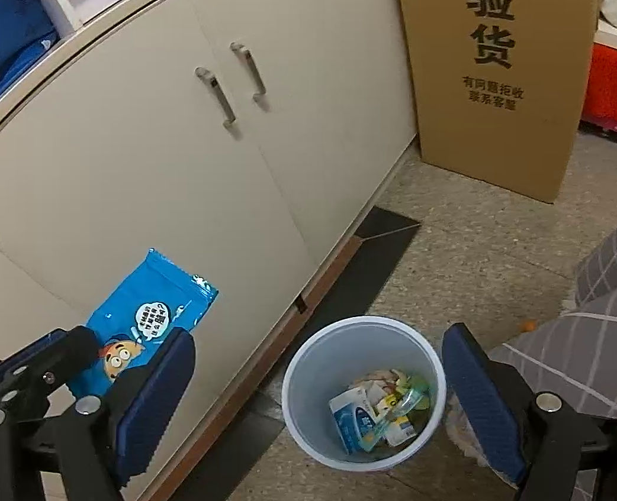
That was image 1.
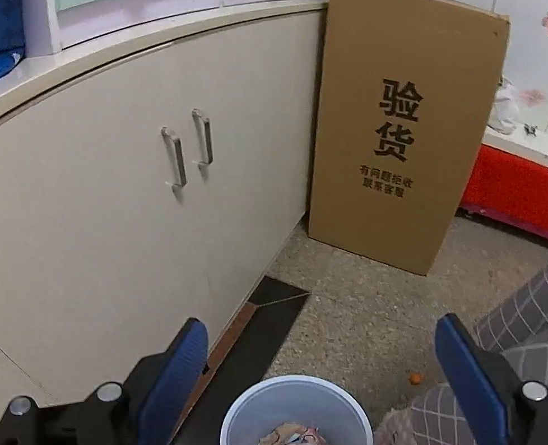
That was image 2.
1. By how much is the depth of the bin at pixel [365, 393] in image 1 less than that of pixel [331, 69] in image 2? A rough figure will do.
16 cm
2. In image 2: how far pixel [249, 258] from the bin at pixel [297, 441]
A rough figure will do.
46 cm
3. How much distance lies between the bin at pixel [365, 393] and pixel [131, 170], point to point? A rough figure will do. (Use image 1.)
55 cm
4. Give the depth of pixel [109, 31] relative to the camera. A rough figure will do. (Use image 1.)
32 cm
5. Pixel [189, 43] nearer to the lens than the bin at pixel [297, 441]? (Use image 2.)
yes
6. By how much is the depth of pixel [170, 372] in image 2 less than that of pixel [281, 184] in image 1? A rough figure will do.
58 cm
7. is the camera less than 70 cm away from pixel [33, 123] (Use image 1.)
yes
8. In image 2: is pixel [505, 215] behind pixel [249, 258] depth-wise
yes
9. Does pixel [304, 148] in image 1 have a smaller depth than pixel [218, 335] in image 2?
yes
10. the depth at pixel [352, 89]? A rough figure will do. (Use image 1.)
72 cm
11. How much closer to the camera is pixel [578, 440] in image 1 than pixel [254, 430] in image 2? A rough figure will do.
55 cm
